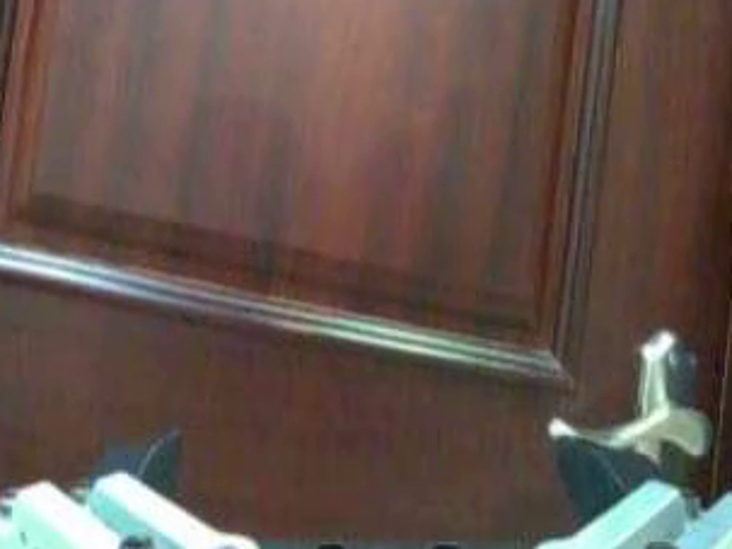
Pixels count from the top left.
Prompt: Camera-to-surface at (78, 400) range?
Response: 524 millimetres

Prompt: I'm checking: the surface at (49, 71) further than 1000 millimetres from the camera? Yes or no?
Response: no

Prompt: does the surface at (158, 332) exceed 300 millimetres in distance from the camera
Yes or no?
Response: yes

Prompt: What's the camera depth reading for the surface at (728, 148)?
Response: 595 millimetres

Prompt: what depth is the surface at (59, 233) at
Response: 520 millimetres

